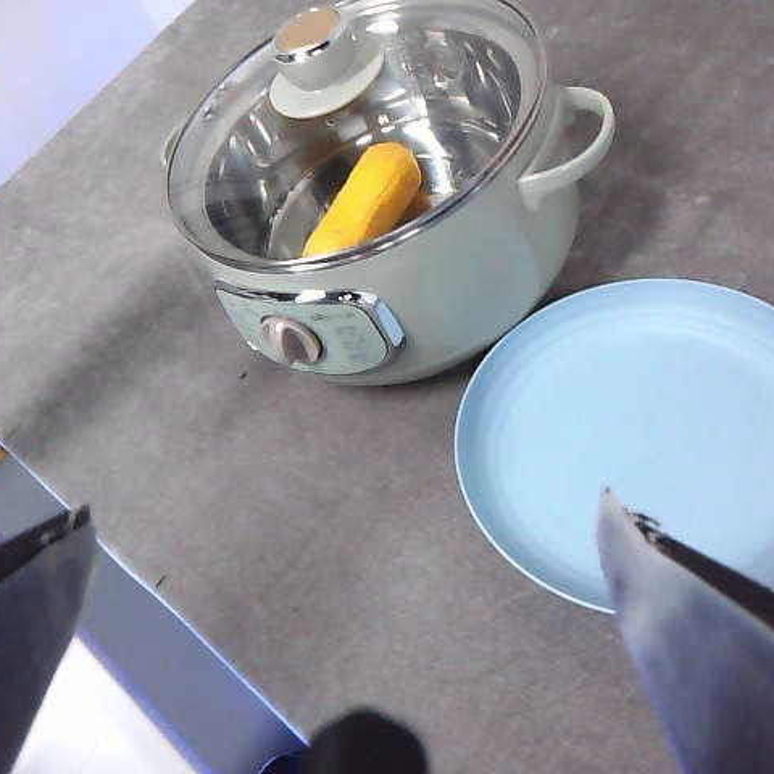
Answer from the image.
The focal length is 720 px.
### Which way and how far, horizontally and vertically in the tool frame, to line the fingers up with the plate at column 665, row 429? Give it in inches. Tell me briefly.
It's 6.8 inches right and 3.8 inches down.

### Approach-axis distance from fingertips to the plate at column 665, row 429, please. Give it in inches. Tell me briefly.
Close to 9.8 inches.

